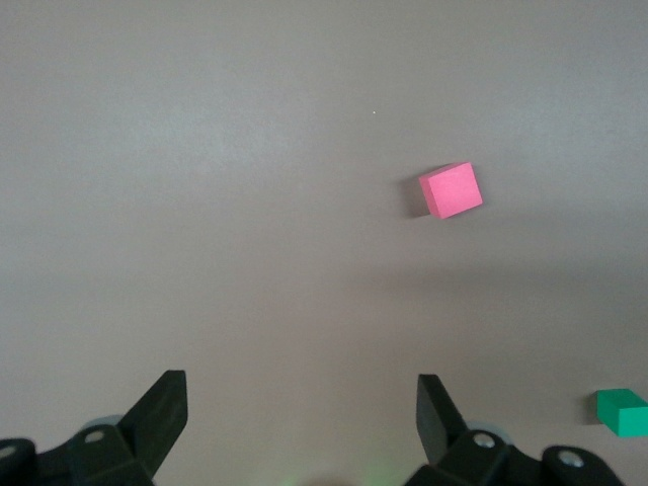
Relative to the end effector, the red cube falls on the right.
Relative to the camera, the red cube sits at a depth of 52.1 cm.
